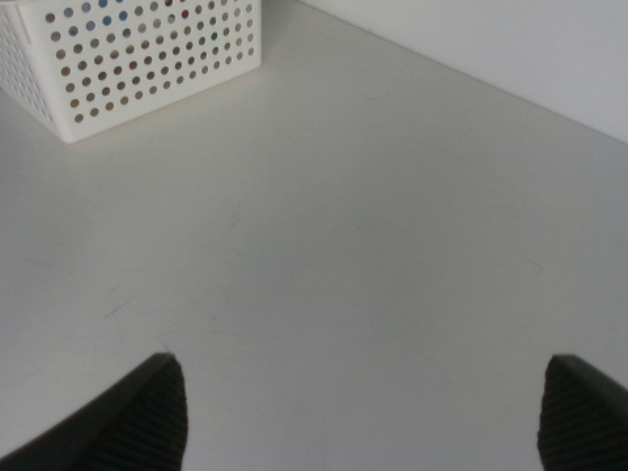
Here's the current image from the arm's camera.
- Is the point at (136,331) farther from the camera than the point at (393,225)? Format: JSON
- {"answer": false}
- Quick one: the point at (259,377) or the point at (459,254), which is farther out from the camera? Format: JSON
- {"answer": "point at (459,254)"}
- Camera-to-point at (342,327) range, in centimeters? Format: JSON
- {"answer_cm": 41.8}
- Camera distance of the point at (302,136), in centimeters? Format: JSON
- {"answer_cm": 58.8}
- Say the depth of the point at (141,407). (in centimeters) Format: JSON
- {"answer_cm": 9.6}
